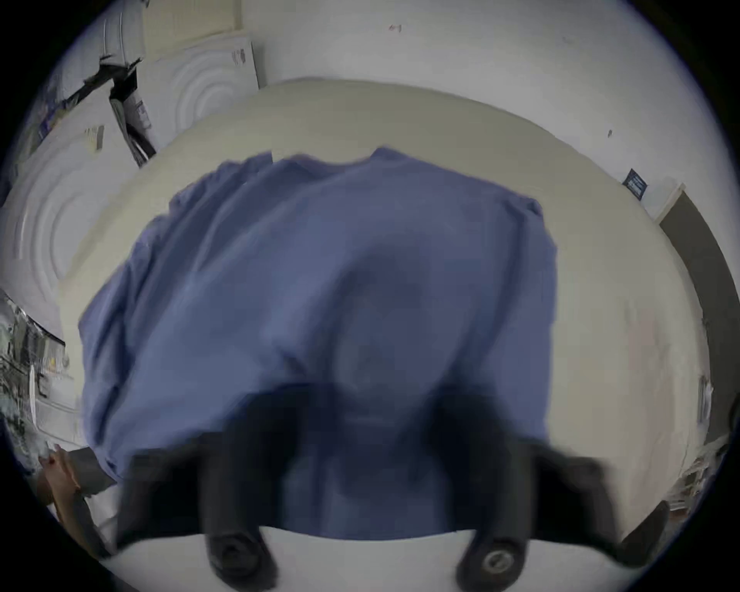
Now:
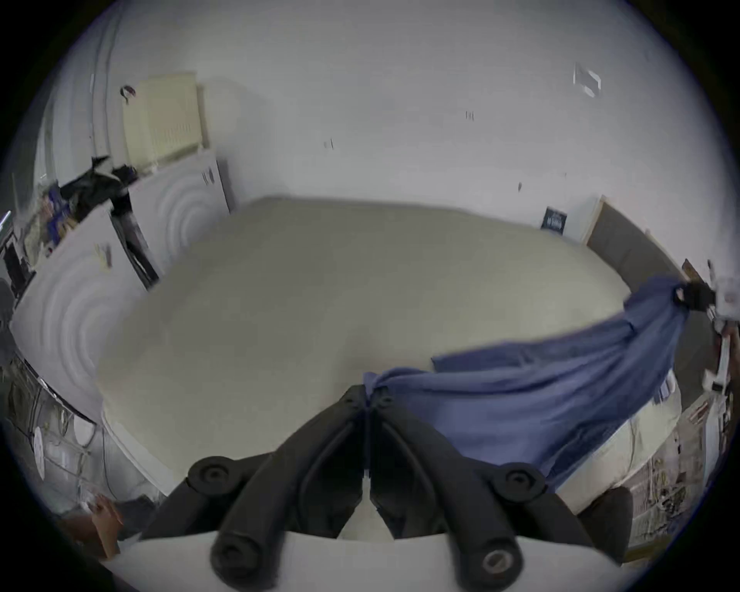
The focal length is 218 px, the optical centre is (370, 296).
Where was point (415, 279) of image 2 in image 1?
[518, 162]
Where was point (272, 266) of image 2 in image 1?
[307, 116]
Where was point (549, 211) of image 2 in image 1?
[632, 173]
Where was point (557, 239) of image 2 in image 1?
[633, 203]
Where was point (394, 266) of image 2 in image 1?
[487, 141]
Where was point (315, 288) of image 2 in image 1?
[373, 134]
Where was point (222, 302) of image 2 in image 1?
[222, 152]
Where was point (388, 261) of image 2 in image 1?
[477, 134]
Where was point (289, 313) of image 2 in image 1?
[325, 154]
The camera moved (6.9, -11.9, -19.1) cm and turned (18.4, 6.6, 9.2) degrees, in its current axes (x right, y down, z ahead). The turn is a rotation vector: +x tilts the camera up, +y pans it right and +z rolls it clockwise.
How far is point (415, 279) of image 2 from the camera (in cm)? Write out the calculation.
In image 1: (518, 162)
Lens distortion: too large to triangulate
Depth ≈ 55.2 cm
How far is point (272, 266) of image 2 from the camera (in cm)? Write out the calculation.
In image 1: (307, 116)
Lens distortion: too large to triangulate
Depth ≈ 56.9 cm
